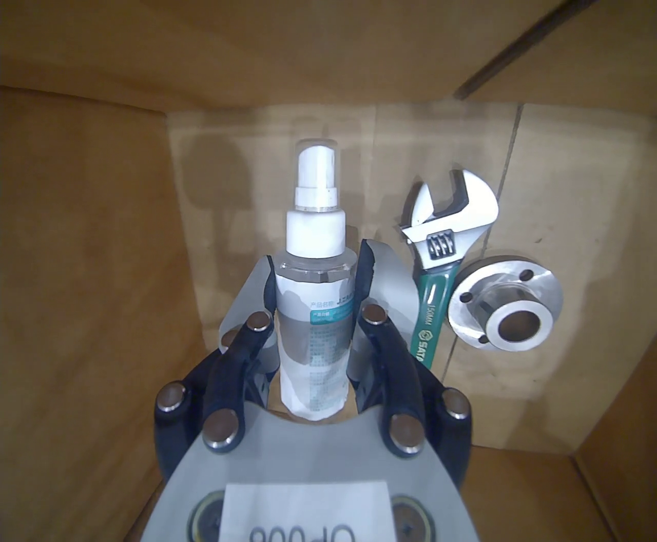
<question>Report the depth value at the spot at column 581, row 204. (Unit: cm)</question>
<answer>10.7</answer>
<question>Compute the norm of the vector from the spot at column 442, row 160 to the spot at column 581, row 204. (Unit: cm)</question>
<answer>7.1</answer>
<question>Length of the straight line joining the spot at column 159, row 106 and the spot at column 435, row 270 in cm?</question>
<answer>16.3</answer>
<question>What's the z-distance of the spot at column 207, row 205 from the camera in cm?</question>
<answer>15.1</answer>
